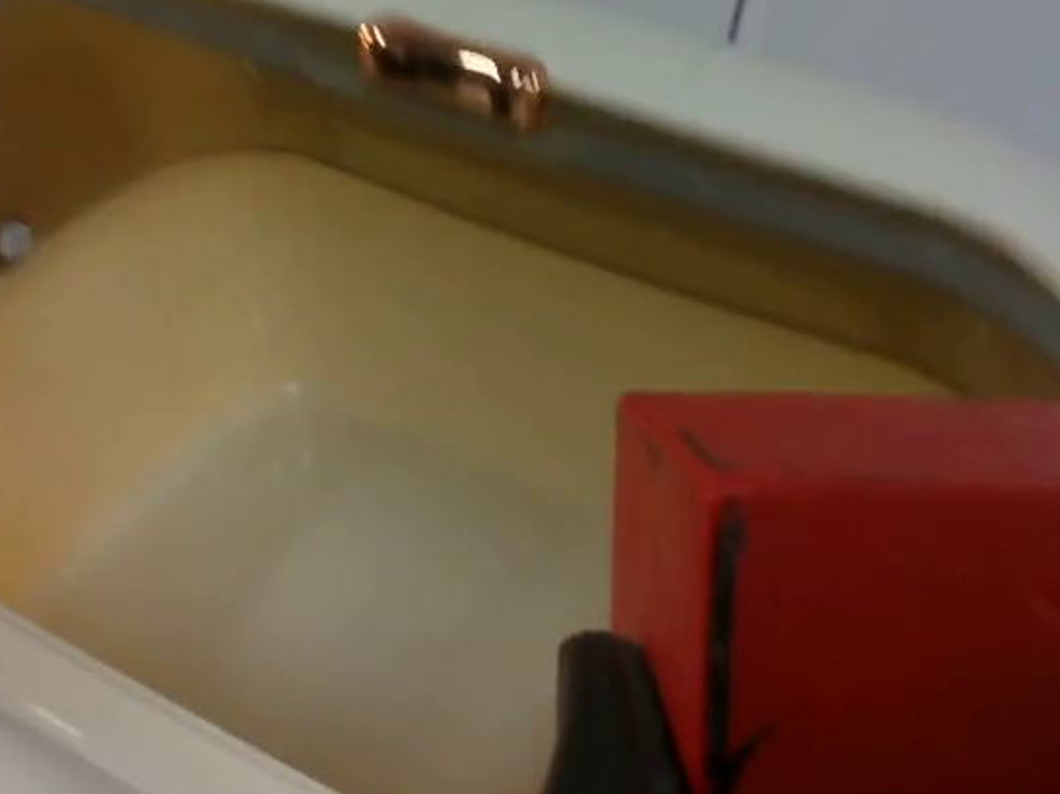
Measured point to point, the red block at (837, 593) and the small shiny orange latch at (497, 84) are 0.202 meters apart.
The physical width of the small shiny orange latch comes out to 0.014 meters.
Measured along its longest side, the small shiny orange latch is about 0.048 meters.
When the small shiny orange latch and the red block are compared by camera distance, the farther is the small shiny orange latch.
